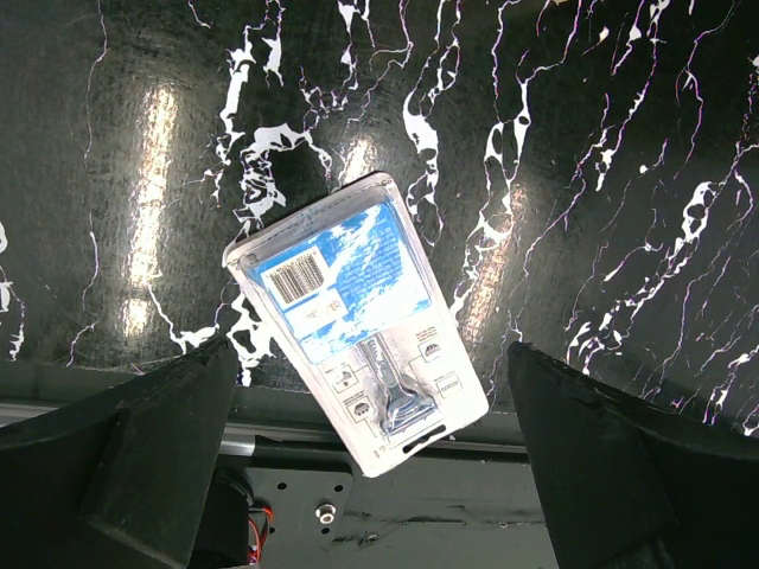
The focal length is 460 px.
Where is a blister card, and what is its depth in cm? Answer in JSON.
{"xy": [340, 279], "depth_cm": 25.8}
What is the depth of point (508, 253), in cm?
30.1
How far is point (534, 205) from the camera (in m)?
0.294
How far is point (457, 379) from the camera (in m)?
0.327
